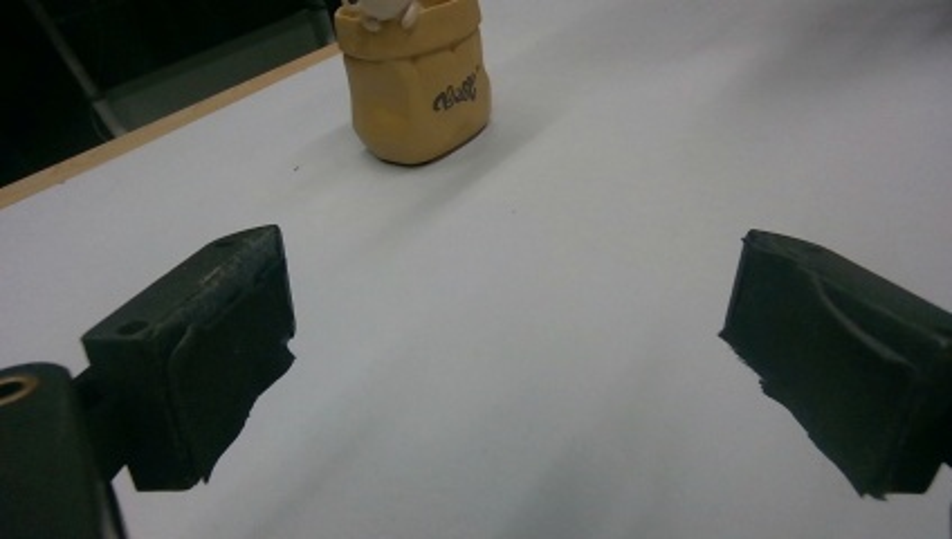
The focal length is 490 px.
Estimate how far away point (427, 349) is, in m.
0.183
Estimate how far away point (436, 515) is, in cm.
13.8
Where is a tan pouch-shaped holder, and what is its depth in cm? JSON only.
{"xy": [418, 79], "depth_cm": 24.8}
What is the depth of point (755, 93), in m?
0.291
